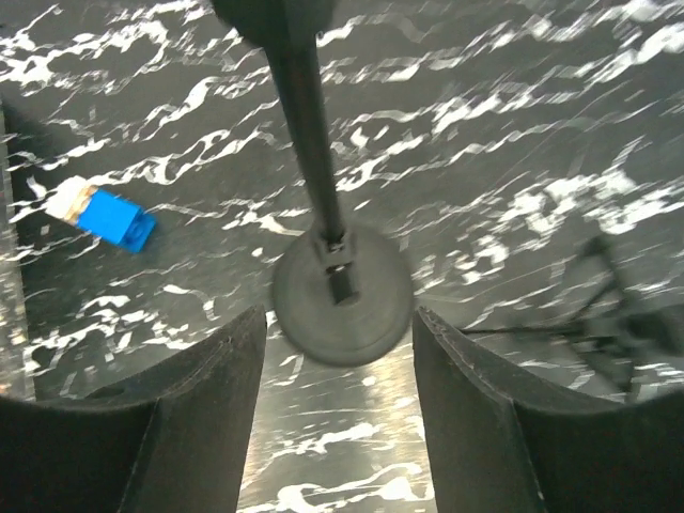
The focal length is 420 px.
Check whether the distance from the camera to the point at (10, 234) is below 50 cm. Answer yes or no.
yes
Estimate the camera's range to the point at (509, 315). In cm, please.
33.8 cm
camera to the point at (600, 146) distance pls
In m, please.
0.370 m
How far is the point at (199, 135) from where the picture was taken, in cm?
37.0 cm
